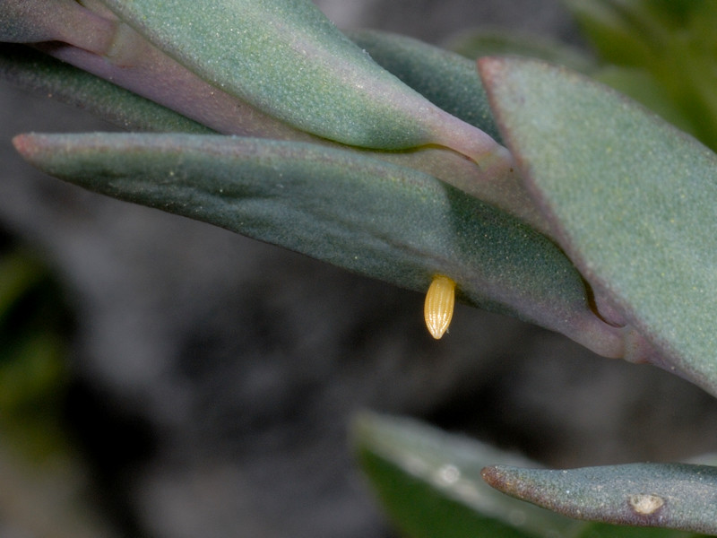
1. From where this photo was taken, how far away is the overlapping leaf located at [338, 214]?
~21 mm
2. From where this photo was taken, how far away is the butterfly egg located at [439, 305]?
~23 mm
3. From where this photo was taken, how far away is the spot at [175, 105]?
~23 mm
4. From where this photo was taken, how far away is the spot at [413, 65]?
~27 mm
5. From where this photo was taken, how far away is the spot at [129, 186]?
~20 mm
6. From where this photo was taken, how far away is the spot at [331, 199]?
~21 mm
